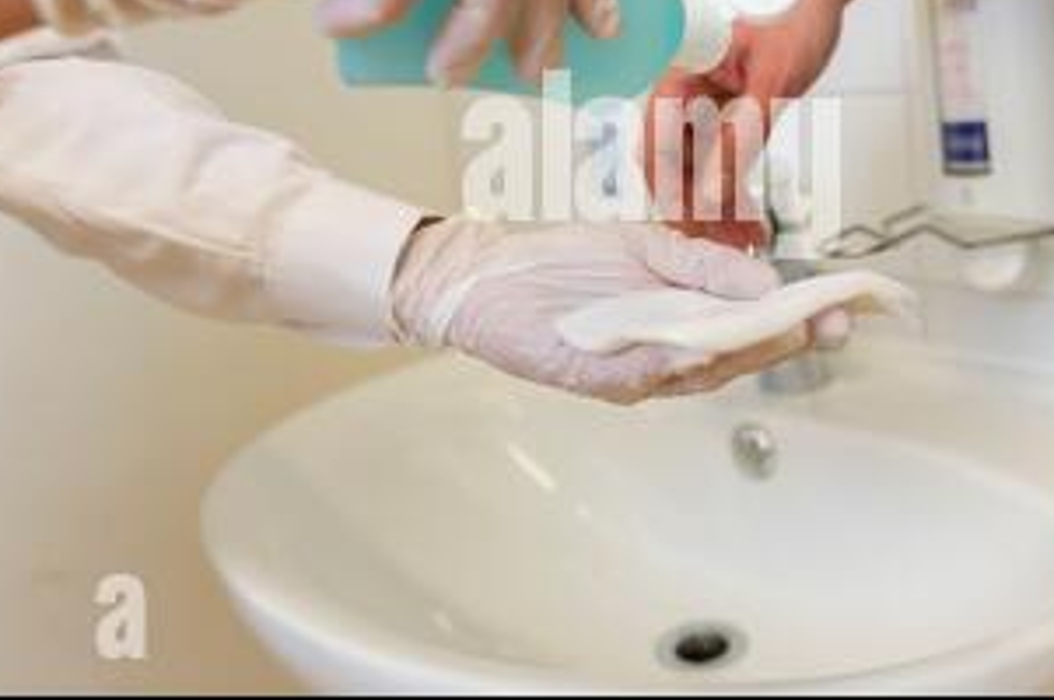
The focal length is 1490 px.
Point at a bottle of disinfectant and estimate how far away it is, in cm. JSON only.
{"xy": [586, 57], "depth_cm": 54.2}
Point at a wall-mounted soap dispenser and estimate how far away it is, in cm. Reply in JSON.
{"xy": [1010, 103], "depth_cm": 79.7}
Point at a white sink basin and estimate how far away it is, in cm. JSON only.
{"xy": [723, 544], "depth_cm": 87.8}
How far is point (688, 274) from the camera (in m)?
0.63
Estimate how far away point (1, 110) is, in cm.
66.6
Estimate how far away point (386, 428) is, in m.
0.93
